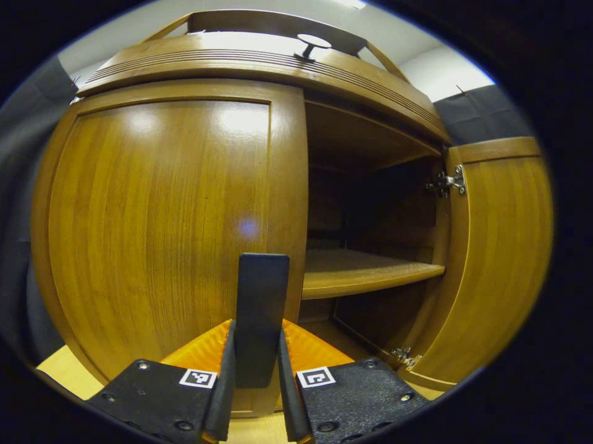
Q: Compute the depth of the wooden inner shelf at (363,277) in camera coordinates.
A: ~0.22 metres.
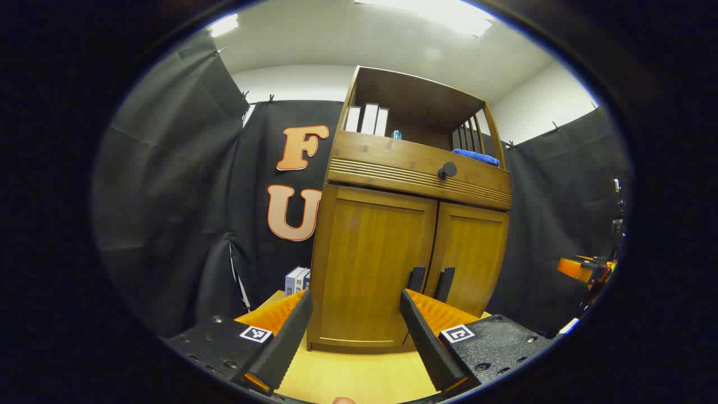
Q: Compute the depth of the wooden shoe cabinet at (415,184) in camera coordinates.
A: ~0.41 metres.
